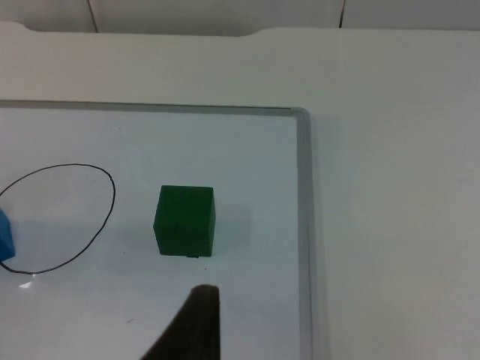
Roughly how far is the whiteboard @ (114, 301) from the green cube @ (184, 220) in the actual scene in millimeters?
approx 96mm
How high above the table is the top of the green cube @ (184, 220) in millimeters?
It reaches 53mm.
